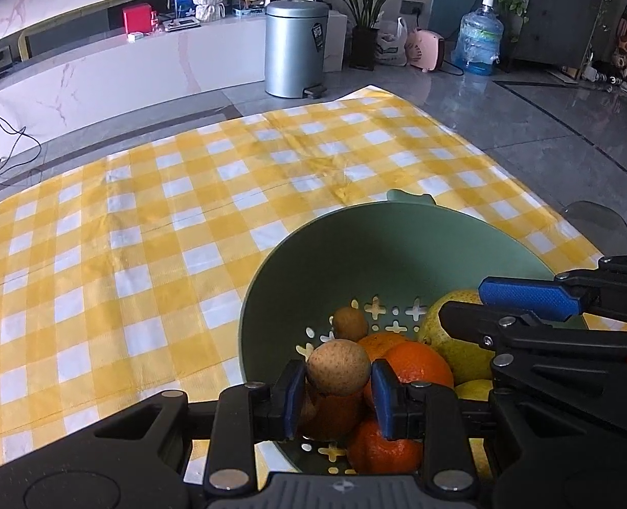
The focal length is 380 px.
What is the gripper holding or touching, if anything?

A round, light brown fruit

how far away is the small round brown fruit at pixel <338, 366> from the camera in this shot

about 0.14 m

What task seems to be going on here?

The gripper seems to be picking up a piece of fruit from a bowl or putting one into it.

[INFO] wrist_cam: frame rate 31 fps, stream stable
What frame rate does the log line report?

31 fps

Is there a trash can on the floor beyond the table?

Yes, a silver-grey trash can stands on the floor beyond the table.

